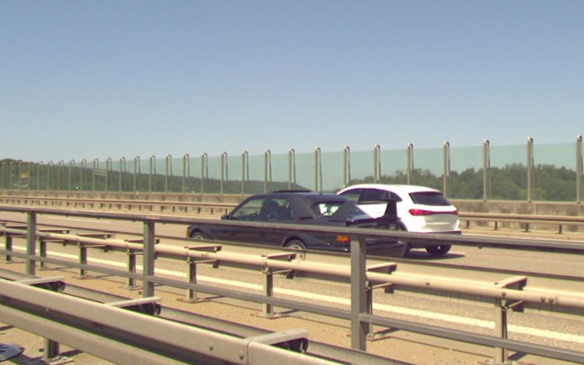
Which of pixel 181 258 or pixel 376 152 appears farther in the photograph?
pixel 376 152

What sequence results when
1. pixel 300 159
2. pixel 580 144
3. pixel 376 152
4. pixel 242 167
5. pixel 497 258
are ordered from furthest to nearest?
pixel 242 167 → pixel 300 159 → pixel 376 152 → pixel 580 144 → pixel 497 258

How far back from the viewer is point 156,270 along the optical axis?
1145 centimetres

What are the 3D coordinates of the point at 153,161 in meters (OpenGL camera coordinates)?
(-9.23, 1.45, -45.58)

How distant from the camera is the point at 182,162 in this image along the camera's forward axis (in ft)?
139

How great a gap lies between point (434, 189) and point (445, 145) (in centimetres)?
1511

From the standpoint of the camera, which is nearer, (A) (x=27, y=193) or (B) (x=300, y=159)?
(B) (x=300, y=159)

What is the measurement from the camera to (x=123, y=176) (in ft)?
159

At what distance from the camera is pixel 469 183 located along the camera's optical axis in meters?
12.8

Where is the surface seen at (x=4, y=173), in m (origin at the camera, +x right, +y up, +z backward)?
(-26.73, 0.94, -64.70)

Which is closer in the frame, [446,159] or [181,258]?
[181,258]

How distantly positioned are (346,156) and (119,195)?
2212 cm

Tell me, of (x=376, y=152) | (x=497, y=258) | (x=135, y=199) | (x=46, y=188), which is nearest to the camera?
(x=497, y=258)

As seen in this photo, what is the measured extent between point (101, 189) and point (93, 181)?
1.49 meters

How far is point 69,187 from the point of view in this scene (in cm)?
5439

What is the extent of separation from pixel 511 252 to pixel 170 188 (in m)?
38.1

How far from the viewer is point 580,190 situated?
76.4 ft

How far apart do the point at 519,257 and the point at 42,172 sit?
184ft

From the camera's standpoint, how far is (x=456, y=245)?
27.0ft

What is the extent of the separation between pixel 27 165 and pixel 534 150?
48081 millimetres

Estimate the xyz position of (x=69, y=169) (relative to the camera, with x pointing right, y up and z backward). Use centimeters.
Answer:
(-1754, 103, -5438)

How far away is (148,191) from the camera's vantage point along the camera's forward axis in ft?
149

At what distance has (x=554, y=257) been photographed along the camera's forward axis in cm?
750
